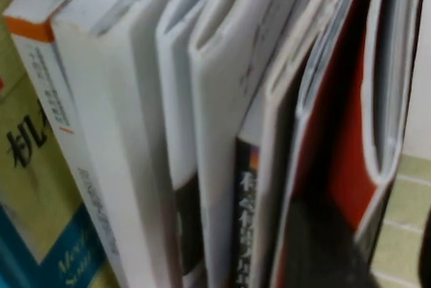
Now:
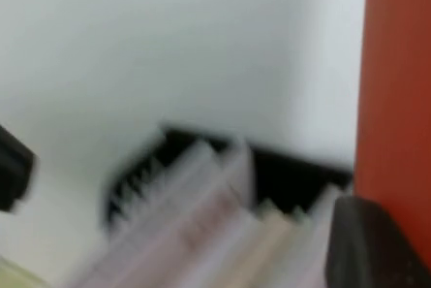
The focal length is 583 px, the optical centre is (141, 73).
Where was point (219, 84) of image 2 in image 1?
out of view
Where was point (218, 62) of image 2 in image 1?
out of view
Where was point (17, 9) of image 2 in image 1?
out of view
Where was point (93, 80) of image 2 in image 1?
out of view
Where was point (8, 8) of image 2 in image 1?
out of view
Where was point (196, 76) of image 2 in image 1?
out of view
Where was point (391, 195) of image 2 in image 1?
on the gripper
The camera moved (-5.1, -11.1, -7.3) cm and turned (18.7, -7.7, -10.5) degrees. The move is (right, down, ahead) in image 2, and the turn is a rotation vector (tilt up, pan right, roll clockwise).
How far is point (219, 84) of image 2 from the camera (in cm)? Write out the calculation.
In image 1: out of view, so can't triangulate
Estimated depth ~ 50.6 cm
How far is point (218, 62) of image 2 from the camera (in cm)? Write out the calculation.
In image 1: out of view, so can't triangulate
Estimated depth ~ 49.7 cm
